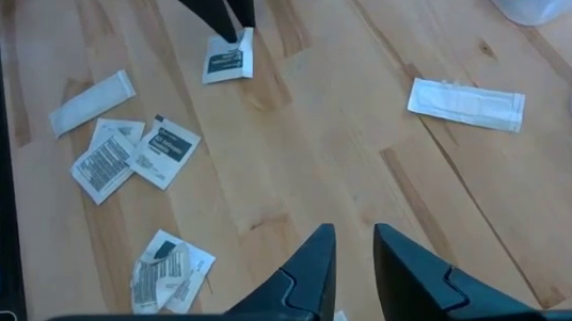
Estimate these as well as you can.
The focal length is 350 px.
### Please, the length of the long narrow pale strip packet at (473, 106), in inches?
3.5 inches

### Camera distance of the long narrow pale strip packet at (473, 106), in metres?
0.287 metres

